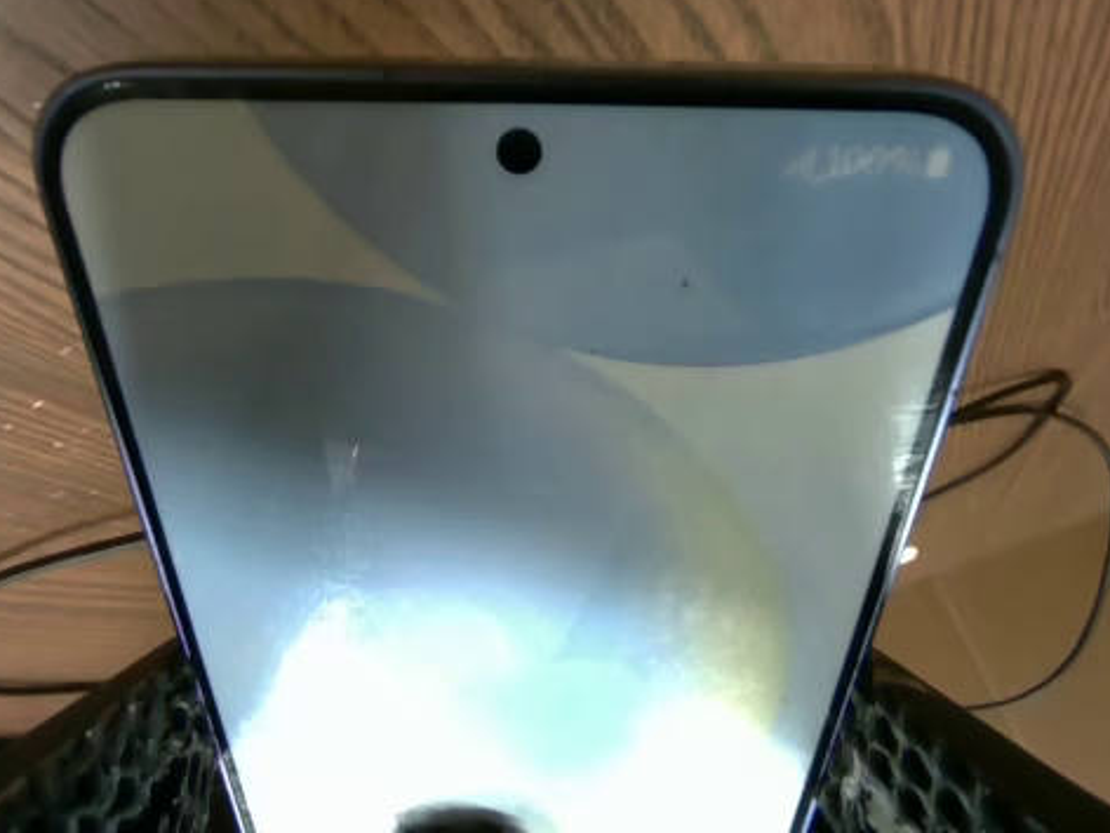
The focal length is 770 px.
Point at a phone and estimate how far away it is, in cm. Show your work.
Position in the image: (525, 318)
Edges: (120, 446), (929, 453)
Size in the image = √((929 − 120)² + (453 − 446)²) = 809 px
Actual size ≈ 7.5 cm
Distance from the camera = focal length × actual size ÷ size in the image = 770 × 7.5 ÷ 809 = 7.1 cm
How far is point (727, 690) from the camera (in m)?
0.085
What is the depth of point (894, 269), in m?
0.061
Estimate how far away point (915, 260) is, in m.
0.061
